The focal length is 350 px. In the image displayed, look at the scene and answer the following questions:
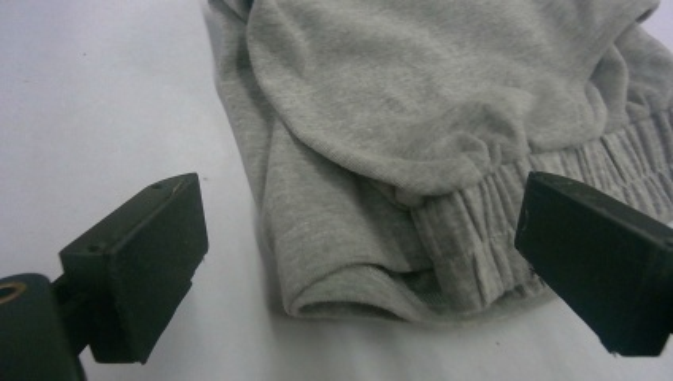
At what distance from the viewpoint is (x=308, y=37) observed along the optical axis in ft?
0.490

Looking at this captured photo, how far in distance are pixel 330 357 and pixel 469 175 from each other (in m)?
0.080

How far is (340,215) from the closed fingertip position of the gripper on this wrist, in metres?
0.009

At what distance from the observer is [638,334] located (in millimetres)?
62

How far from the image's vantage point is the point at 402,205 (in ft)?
0.419

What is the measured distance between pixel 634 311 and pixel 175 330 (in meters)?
0.122

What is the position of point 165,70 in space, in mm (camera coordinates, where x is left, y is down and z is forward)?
(75, -53, 151)

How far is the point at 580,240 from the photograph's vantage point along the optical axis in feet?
0.235

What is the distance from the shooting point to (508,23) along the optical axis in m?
0.177

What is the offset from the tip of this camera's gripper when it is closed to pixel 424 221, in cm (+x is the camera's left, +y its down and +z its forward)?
(-2.2, 0.4, 0.7)

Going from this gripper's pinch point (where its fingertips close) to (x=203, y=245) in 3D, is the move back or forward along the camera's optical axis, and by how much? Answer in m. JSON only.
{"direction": "back", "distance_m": 0.019}

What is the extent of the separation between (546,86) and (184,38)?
6.71 inches

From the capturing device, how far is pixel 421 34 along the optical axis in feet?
0.550

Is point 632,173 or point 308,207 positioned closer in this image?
point 308,207

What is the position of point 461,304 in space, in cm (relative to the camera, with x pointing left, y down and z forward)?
(-4.1, 3.8, 11.4)

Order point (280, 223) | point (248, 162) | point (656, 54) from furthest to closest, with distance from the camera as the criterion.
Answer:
point (656, 54)
point (248, 162)
point (280, 223)

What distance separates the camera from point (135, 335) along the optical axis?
6.3 cm

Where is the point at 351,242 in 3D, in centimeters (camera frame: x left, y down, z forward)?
(-0.5, 1.7, 11.0)

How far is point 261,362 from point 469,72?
15.5 cm

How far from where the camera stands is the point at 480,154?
0.404ft

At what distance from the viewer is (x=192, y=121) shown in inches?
5.69

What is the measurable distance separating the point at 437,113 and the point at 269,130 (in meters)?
0.074

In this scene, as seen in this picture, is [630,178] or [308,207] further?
[630,178]

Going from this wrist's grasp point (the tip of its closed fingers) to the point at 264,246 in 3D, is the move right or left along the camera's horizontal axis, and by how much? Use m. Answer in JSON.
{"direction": "left", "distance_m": 0.036}

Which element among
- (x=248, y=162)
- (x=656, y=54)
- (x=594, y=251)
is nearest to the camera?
(x=594, y=251)

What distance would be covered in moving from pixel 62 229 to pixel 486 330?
6.37 inches

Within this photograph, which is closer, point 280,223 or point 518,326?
point 280,223
